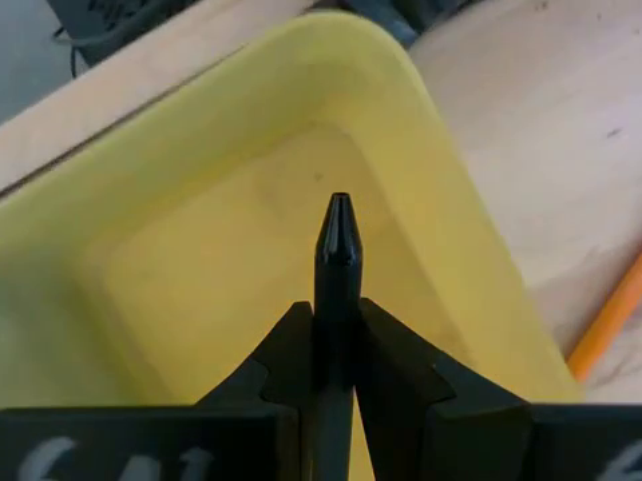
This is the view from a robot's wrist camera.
Input: Which one is deeper in the image, pixel [133, 278] or the black pen seen at [336, 261]? Reply in plain English.
Output: pixel [133, 278]
Input: Which one is deeper in the image, pixel [74, 401] or pixel [585, 191]? Reply in plain English.
Output: pixel [585, 191]
Input: Pixel [618, 175] — depth in mm? Reply in plain English.
Output: Pixel [618, 175] sits about 149 mm away.
Input: Q: distance between pixel [133, 278] and the black pen seen at [336, 261] in mm? Reply in plain English.
Output: Somewhere around 100 mm.
Input: need distance pixel [74, 401] to pixel [618, 175]
In mm, please. Reply in plain English.
Output: Roughly 188 mm in a straight line.
Input: Is pixel [357, 108] less than 60 mm away from where the picture was taken? (yes/no)
Output: No
Input: Quick one: depth of pixel [561, 211] in mm? Reply in plain English.
Output: Maybe 150 mm.
Input: Estimate the camera's range to pixel [329, 174]. In mm, please. Reply in plain English.
Output: Pixel [329, 174] sits about 149 mm away.
